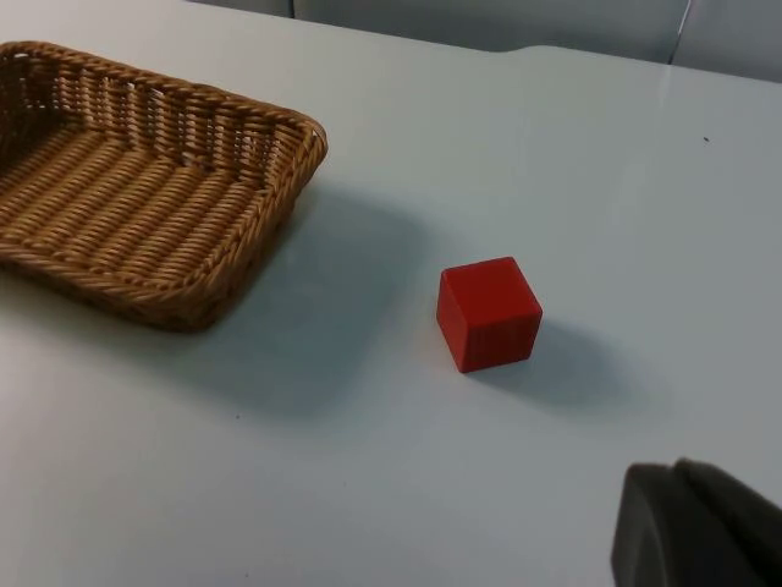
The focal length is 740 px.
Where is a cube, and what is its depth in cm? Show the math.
Location: (490, 312)
Endpoints: (478, 261), (500, 364)
Size in the image = sqrt((500 - 478)**2 + (364 - 261)**2) = 105 px
Physical size ~ 6.8 cm
Distance = focal length * physical size / size in the image = 740 * 6.8 / 105 = 47.9 cm
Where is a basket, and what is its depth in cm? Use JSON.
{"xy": [183, 286], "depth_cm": 44.9}
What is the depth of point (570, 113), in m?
0.68
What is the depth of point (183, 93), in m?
0.56
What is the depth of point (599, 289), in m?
0.54
